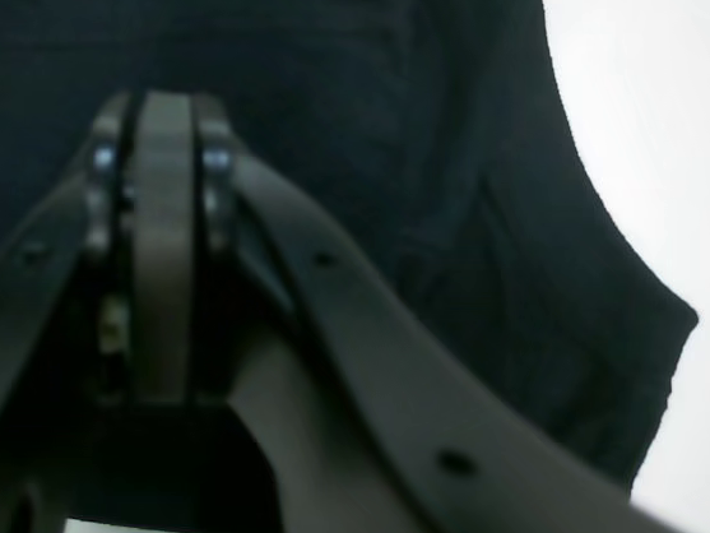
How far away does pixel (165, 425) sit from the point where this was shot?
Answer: Its depth is about 204 mm.
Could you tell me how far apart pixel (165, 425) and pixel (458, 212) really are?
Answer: approx 103 mm
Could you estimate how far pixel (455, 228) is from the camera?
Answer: Roughly 197 mm.
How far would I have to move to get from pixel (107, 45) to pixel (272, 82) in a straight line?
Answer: About 54 mm.
